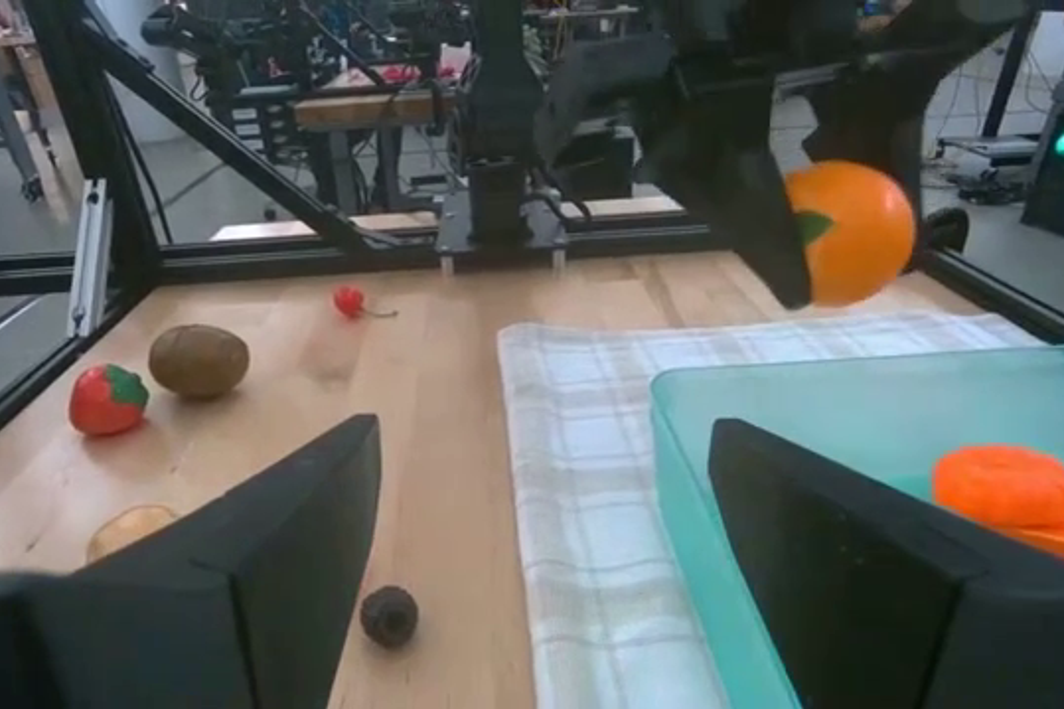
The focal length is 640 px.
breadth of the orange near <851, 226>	1.4in.
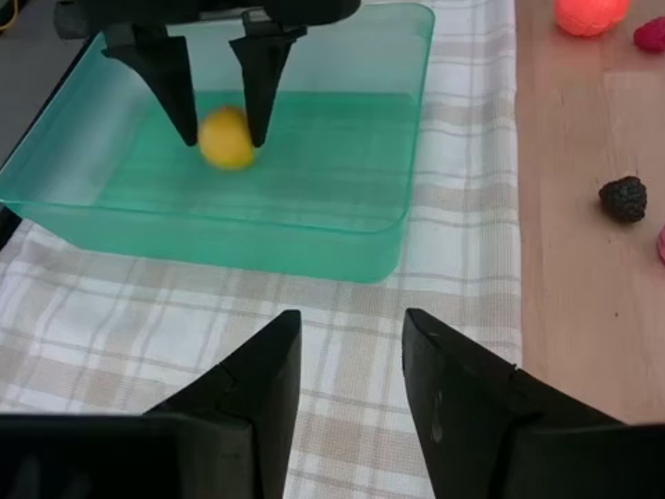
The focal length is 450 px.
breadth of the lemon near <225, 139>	1.4in.
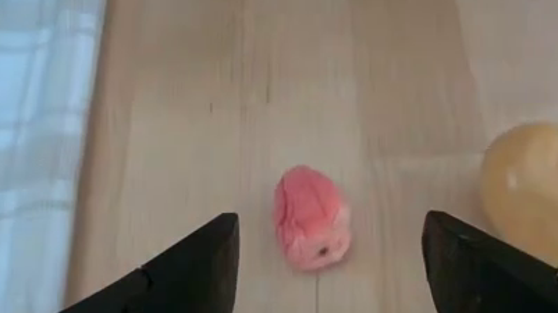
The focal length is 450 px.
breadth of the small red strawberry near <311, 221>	1.0in.
